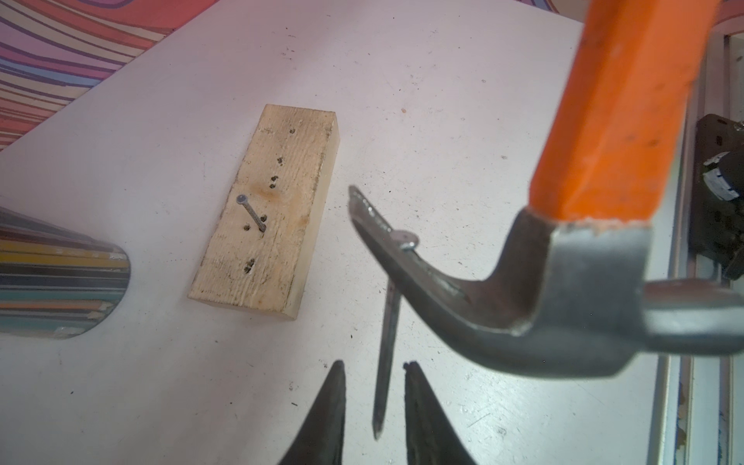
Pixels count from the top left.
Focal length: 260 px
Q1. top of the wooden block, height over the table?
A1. 3.9 centimetres

